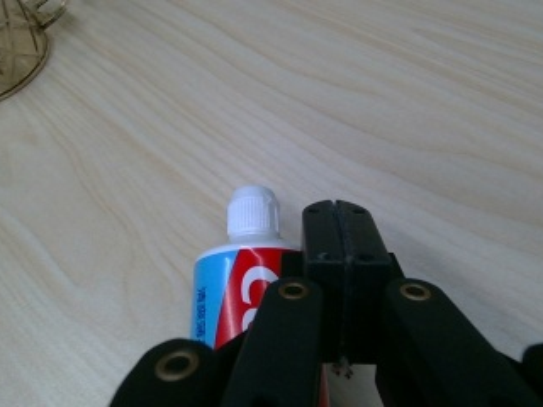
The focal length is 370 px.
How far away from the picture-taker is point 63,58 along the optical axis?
0.727ft

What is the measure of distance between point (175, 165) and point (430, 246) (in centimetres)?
11.3

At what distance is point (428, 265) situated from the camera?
128 millimetres

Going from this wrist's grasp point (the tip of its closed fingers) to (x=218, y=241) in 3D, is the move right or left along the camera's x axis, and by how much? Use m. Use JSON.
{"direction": "left", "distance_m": 0.037}

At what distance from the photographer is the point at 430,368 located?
5.1cm

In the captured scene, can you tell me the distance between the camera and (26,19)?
0.212 m

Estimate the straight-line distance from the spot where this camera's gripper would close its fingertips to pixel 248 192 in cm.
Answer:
4.2

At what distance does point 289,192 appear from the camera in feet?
0.500

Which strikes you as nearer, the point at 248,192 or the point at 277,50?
the point at 248,192

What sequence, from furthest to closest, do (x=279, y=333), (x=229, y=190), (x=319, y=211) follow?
(x=229, y=190) → (x=319, y=211) → (x=279, y=333)

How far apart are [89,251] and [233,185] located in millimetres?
65

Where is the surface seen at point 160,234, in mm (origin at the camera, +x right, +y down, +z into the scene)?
(-45, 13, 155)

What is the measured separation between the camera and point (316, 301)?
0.225ft

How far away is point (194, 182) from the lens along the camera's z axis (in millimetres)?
164

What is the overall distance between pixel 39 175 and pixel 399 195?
0.165 m

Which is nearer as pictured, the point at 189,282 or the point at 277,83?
the point at 189,282

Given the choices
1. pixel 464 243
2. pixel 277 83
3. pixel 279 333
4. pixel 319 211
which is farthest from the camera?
pixel 277 83

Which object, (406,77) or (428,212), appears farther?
(406,77)

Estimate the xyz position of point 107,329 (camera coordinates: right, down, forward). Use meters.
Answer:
(-0.060, 0.047, 0.140)

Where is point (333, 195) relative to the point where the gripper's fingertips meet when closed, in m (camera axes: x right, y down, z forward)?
(0.009, -0.010, 0.036)

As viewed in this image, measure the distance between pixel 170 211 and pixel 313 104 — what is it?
3.17 inches

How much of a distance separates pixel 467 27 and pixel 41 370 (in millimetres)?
236

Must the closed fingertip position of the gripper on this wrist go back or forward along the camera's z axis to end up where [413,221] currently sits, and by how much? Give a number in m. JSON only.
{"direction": "forward", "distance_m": 0.025}

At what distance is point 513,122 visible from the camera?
0.483 ft

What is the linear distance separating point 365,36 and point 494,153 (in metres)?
0.089

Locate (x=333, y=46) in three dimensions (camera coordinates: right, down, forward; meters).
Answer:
(0.032, -0.080, 0.187)

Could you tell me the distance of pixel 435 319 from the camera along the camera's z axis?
6.1 cm
